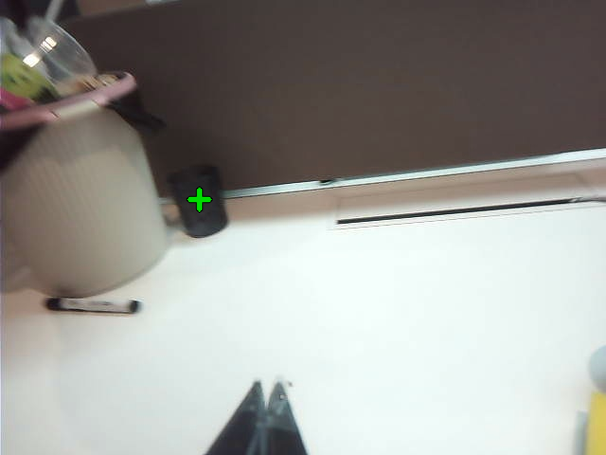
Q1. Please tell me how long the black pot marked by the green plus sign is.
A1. 11.7 cm

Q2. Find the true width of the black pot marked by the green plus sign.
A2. 7.4 cm

